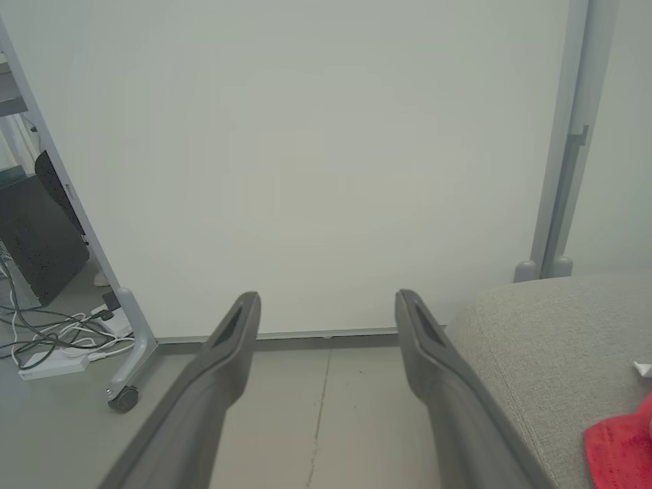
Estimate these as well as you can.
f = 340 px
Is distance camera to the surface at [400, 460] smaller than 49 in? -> yes
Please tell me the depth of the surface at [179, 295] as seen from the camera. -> 32.3 in
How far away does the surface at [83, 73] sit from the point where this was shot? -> 24.4 in
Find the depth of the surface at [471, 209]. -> 26.7 in
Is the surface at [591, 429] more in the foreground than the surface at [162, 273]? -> yes
